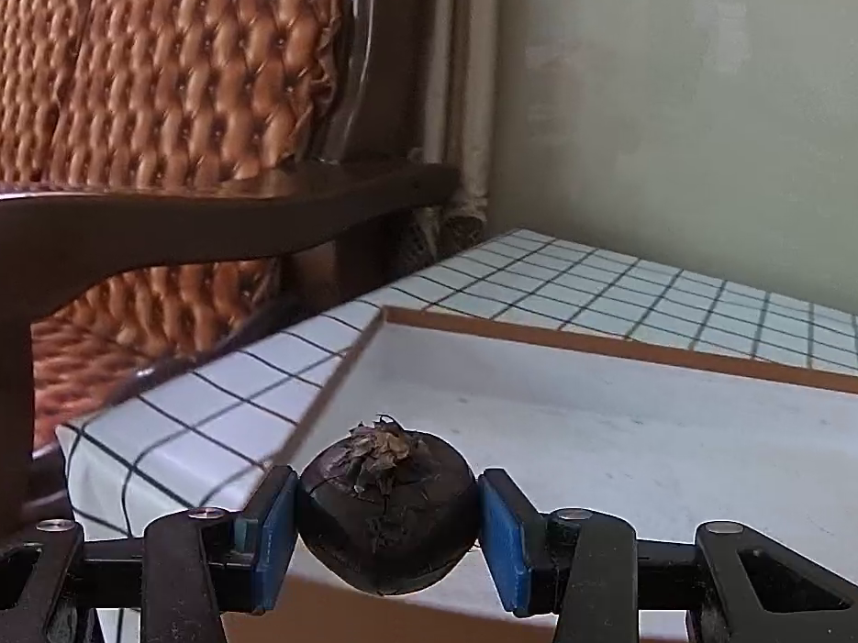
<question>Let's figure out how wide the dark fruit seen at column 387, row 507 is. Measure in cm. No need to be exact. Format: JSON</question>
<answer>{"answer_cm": 4}</answer>
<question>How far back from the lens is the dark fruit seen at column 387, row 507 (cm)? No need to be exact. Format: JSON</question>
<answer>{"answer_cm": 13}</answer>
